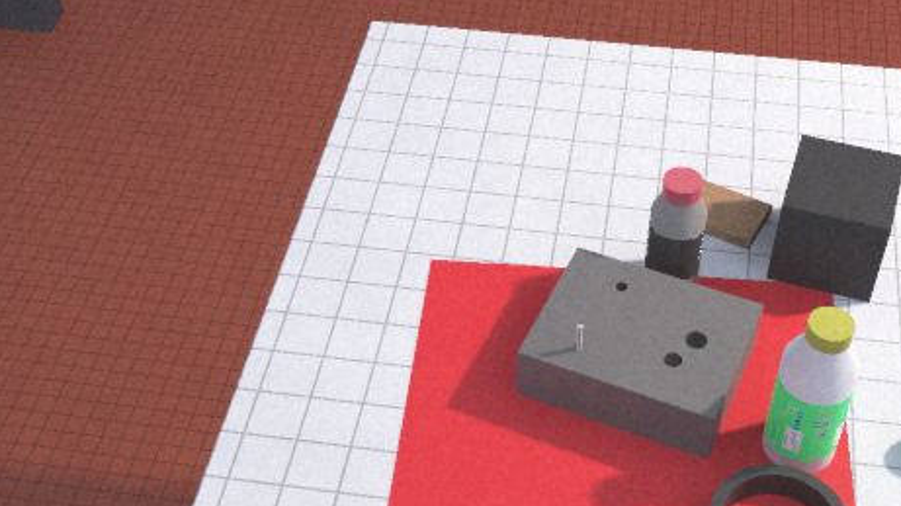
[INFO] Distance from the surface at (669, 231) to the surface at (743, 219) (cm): 12
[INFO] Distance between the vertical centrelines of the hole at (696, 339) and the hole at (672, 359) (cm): 3
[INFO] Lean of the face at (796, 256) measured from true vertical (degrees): 0
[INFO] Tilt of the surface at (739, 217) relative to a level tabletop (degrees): 0
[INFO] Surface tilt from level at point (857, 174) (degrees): 0
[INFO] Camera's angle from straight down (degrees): 45
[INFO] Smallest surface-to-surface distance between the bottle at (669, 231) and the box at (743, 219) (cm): 4
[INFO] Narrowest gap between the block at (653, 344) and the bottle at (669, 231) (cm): 2
